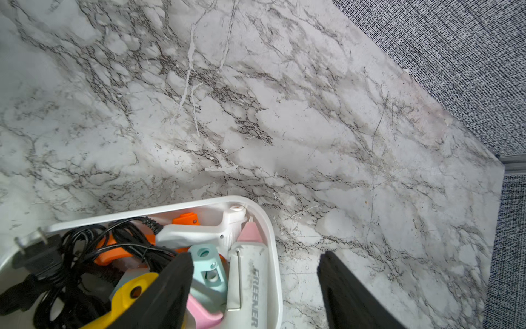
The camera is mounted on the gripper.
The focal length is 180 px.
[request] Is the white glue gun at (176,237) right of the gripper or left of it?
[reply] left
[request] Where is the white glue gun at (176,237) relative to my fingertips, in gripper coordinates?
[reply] 8.8 cm to the left / 7.1 cm down / 8.0 cm forward
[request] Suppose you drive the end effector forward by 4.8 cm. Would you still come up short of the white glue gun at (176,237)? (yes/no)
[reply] yes
